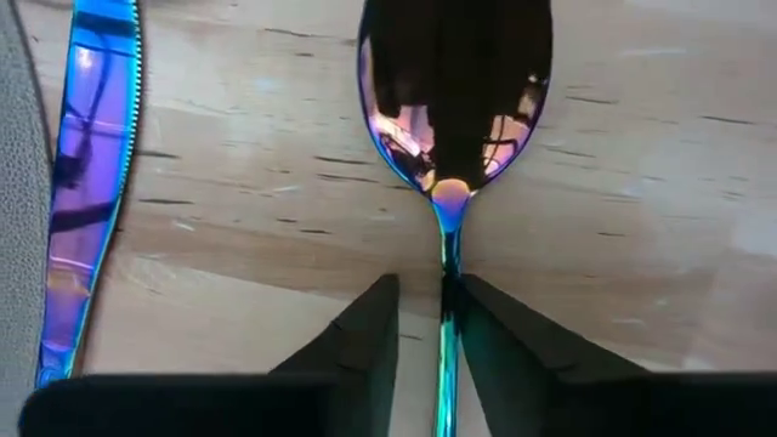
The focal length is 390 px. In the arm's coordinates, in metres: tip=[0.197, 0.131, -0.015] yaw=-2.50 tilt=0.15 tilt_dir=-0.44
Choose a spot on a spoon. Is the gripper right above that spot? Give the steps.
Spoon: pixel (452, 115)
Where the gripper would land: (429, 287)
Offset right in the picture ≈ 0.004 m
Offset up in the picture ≈ 0.045 m
Picture right, in the arm's axes = (cos(yaw), sin(yaw)) = (cos(-2.50), sin(-2.50)) = (-0.801, -0.598)
Picture up, in the arm's axes = (-sin(yaw), cos(yaw)) = (0.598, -0.801)
Move = offset right · picture right + offset up · picture up = 0.004 · (-0.801, -0.598) + 0.045 · (0.598, -0.801) = (0.024, -0.038) m
Target = tip + move = (0.197, 0.131) + (0.024, -0.038) = (0.221, 0.093) m
Distance to move = √(0.024² + (-0.038)²) = 0.045 m
Lined up (within 0.02 m)? 0.045 ≥ 0.02, so no
